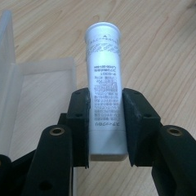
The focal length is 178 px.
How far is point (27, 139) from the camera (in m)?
0.18
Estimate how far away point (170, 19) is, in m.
0.25
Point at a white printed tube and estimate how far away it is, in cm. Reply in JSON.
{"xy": [104, 87], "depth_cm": 10.1}
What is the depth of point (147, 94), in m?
0.19
